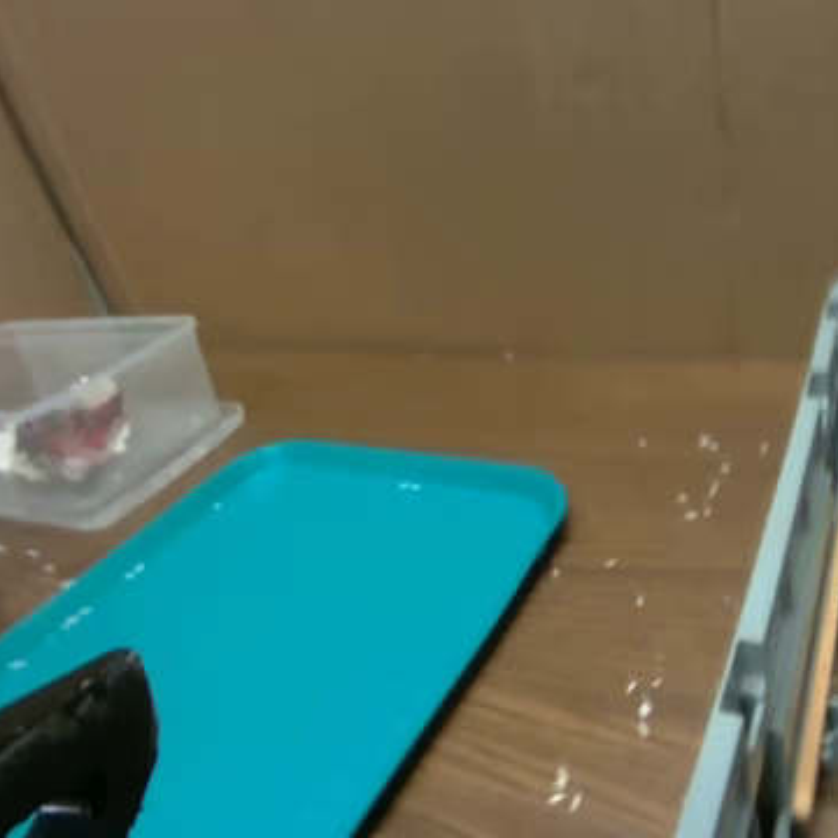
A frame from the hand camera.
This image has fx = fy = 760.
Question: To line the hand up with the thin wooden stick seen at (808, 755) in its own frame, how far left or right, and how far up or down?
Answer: right 111mm, down 161mm

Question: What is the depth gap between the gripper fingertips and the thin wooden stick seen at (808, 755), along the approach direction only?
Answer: around 132mm

